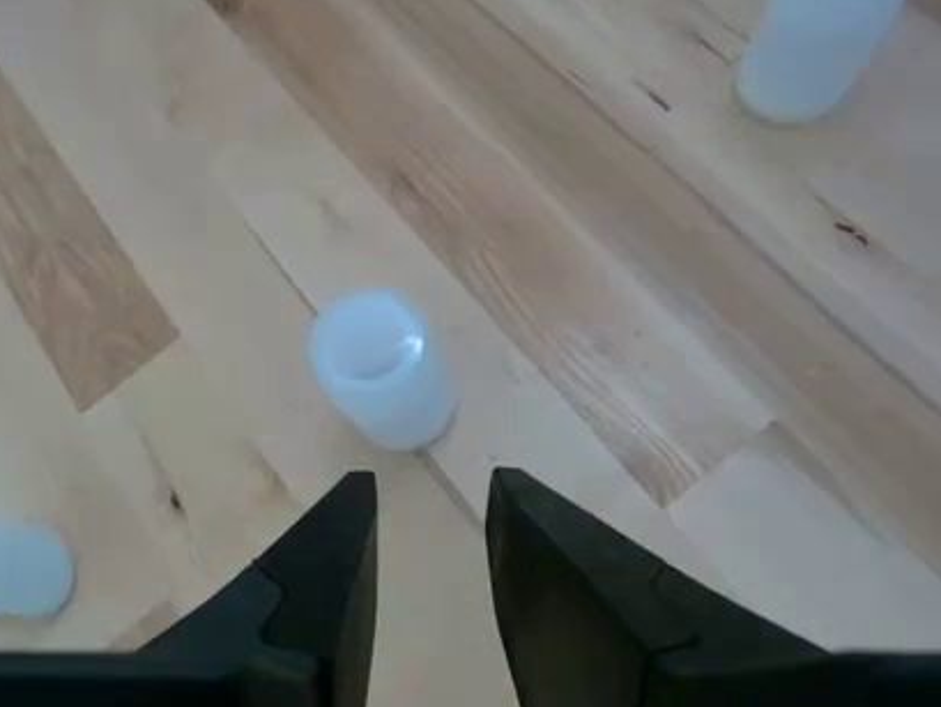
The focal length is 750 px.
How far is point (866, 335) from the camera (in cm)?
22.4
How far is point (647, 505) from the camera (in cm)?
22.4
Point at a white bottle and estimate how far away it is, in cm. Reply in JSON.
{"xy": [822, 28], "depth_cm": 20.8}
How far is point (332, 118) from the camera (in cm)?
28.6
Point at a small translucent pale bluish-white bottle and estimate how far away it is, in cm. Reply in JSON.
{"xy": [378, 360], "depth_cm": 18.9}
